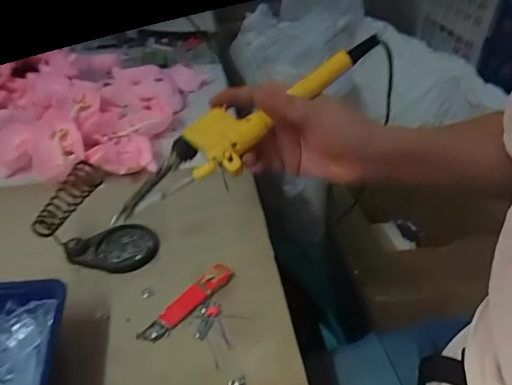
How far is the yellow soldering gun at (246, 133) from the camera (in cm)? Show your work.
Opposite edges: (110, 224), (379, 37)
Real span across the line of sight ≈ 24.4 cm
Apparent span = √((379 − 110)² + (224 − 37)²) = 328 px
Focal length ≈ 410 px
Depth = focal length × real span / apparent span = 410 × 24.4 / 328 = 30.5 cm
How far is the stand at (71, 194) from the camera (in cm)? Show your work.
Opposite edges: (56, 188), (148, 263)
Real span across the line of sight ≈ 12.1 cm
Apparent span = √((148 − 56)² + (263 − 188)²) = 119 px
Depth = focal length × real span / apparent span = 410 × 12.1 / 119 = 41.7 cm
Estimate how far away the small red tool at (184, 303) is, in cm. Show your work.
Opposite edges: (143, 340), (228, 267)
Real span across the line of sight ≈ 10.8 cm
Apparent span = √((228 − 143)² + (340 − 267)²) = 112 px
Depth = focal length × real span / apparent span = 410 × 10.8 / 112 = 39.5 cm
